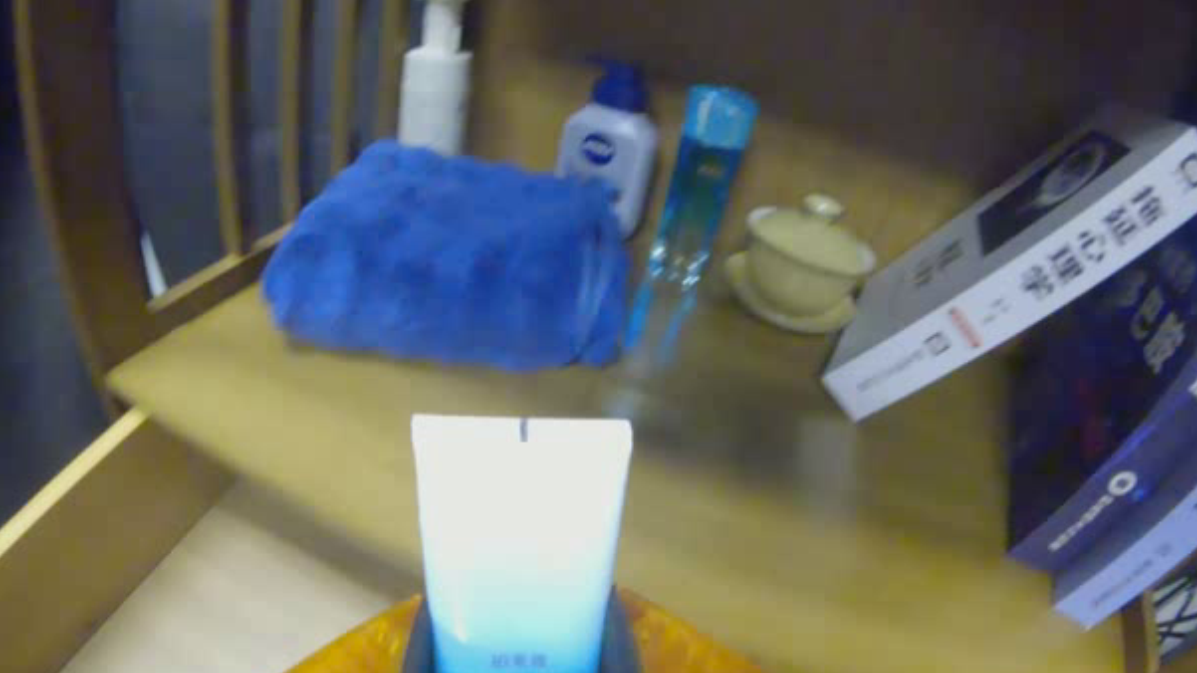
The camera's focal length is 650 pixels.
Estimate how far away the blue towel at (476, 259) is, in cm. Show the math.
Real size ≈ 15.5 cm
Opposite edges: (284, 235), (626, 279)
Size in pixels = √((626 − 284)² + (279 − 235)²) = 345 px
Depth = focal length × real size ÷ size in pixels = 650 × 15.5 ÷ 345 = 29.2 cm
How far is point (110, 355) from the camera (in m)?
0.27
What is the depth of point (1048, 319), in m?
0.34
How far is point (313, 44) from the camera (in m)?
0.32
